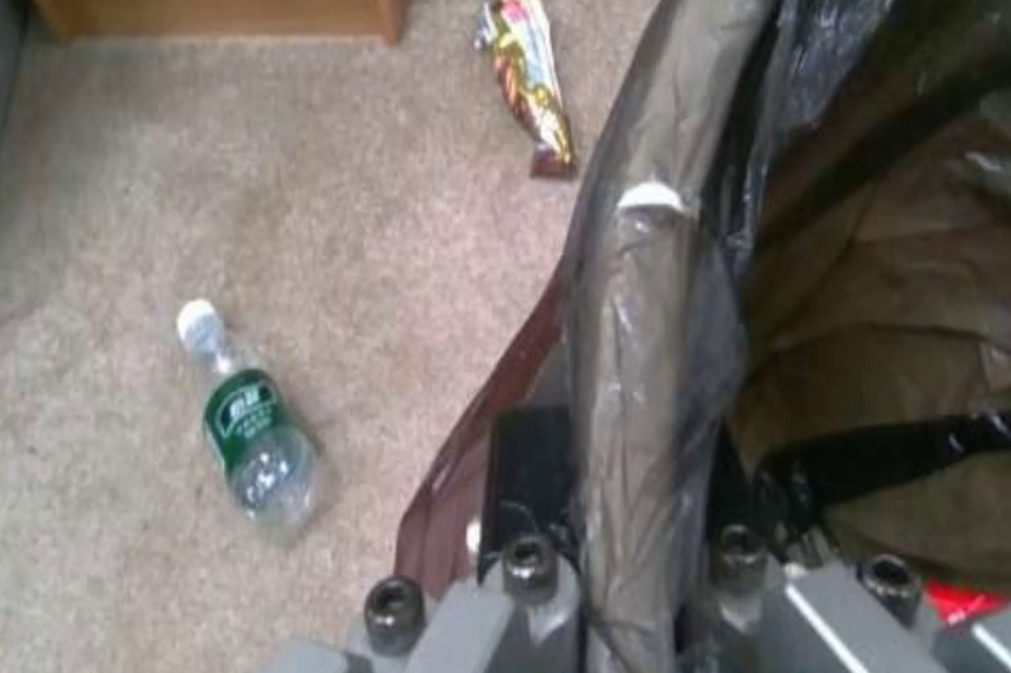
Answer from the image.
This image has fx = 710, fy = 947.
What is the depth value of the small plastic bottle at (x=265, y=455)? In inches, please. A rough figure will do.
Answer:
21 inches
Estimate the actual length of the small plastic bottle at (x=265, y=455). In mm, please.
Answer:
198 millimetres
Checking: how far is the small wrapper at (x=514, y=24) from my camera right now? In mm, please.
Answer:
736 millimetres
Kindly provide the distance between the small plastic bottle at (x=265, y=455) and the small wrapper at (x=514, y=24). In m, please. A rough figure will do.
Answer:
0.42 metres
